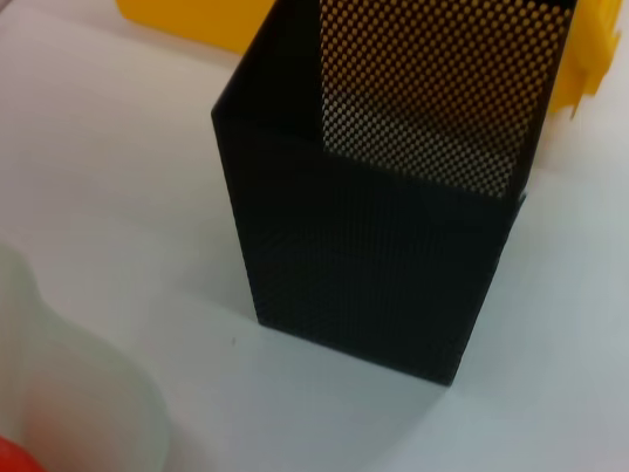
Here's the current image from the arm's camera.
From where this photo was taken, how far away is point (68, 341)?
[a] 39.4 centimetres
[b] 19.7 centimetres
[b]
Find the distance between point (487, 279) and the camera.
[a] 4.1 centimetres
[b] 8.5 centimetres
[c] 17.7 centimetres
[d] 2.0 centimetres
[c]
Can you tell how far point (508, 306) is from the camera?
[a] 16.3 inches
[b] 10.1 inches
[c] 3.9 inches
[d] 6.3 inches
[b]
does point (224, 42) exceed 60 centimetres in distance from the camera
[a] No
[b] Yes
[a]
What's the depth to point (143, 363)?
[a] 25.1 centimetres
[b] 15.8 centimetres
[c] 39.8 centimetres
[a]
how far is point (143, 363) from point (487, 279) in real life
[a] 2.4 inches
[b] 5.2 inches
[b]
